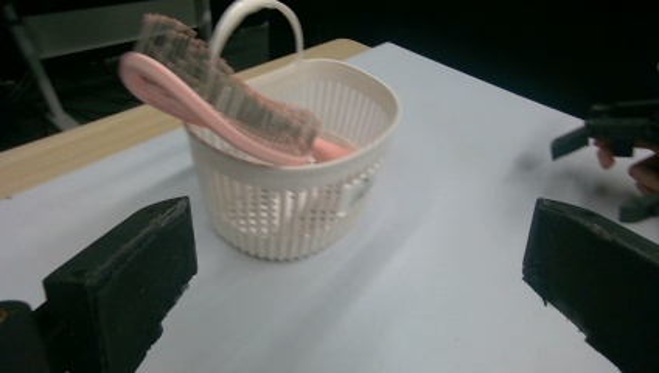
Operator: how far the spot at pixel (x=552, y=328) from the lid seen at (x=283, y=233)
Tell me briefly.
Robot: I can't find the lid in this picture.
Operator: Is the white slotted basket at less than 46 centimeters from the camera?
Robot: yes
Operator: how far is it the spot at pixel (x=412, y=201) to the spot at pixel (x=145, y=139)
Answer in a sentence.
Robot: Taking depth into account, the spot at pixel (x=412, y=201) and the spot at pixel (x=145, y=139) are 30.1 centimeters apart.
